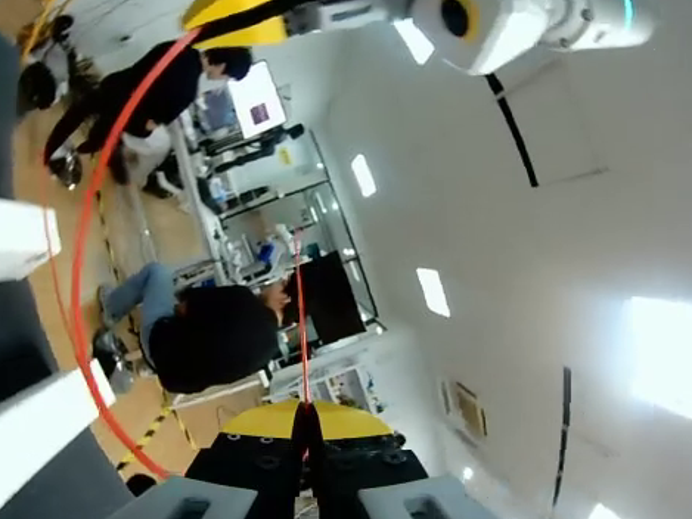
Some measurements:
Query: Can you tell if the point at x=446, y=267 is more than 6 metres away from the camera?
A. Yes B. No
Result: B
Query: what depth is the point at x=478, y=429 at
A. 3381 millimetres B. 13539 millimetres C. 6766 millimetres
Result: A
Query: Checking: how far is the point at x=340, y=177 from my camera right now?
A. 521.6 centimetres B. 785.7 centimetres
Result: A
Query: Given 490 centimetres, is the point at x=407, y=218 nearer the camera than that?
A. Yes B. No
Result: A
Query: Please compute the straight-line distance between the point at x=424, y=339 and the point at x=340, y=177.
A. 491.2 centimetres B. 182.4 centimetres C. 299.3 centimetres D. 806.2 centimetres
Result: C
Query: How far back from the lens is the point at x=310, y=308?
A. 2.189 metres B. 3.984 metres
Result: A
